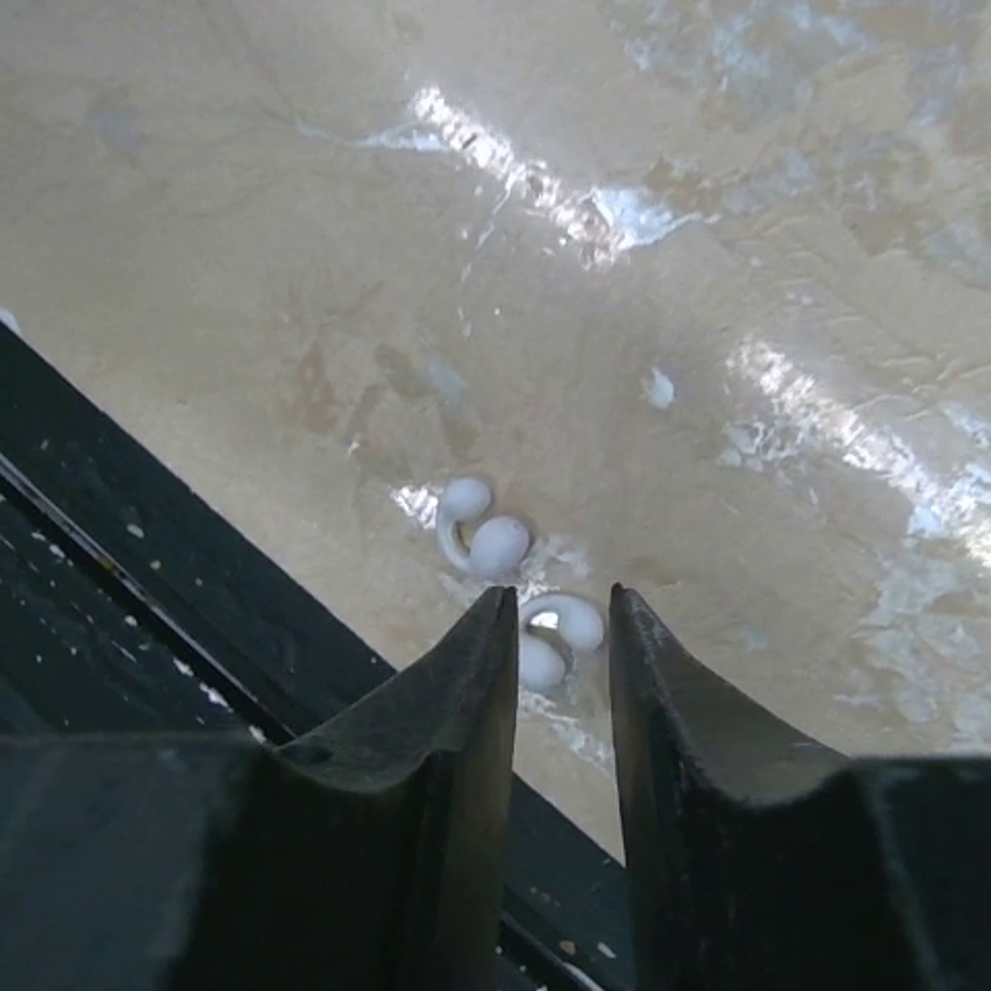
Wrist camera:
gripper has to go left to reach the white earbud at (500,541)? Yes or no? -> Yes
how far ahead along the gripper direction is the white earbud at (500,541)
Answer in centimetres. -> 4.7 centimetres
